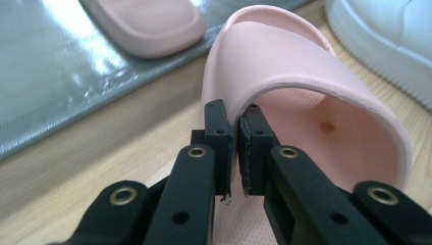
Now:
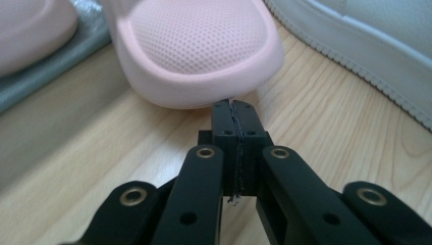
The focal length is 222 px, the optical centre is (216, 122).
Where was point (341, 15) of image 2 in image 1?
[397, 46]
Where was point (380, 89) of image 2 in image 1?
[423, 104]
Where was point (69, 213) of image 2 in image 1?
hidden
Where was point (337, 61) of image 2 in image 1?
[389, 80]
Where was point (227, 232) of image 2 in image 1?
hidden
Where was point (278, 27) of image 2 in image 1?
[341, 51]
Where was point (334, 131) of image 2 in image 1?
hidden
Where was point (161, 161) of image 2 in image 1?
hidden
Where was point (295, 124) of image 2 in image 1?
hidden
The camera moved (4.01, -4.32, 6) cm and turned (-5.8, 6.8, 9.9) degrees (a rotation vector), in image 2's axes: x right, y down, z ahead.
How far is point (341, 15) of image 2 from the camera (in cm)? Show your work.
Match in image 1: (397, 46)
Lens distortion: small
Corrected for the turn = (397, 46) rotated by (5.8, -6.8, -9.9) degrees = (347, 0)
Parallax in y = 0 − 15 = -15 px
Pixels from centre = 0 − 122 = -122 px
Depth = (focal length × move down − pixels from centre × move ahead) ÷ parallax = (222 × (-4.32) − (-122) × 6) ÷ (-15) = (-959.04 − (-732)) ÷ (-15) = -227.04 ÷ (-15) = 15.1 cm
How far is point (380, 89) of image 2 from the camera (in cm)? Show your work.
Match in image 1: (423, 104)
Lens distortion: small
Corrected for the turn = (423, 104) rotated by (5.8, -6.8, -9.9) degrees = (375, 53)
Parallax in y = 53 − 89 = -36 px
Pixels from centre = 53 − 122 = -69 px
Depth = (focal length × move down − pixels from centre × move ahead) ÷ parallax = (222 × (-4.32) − (-69) × 6) ÷ (-36) = (-959.04 − (-414)) ÷ (-36) = -545.04 ÷ (-36) = 15.1 cm
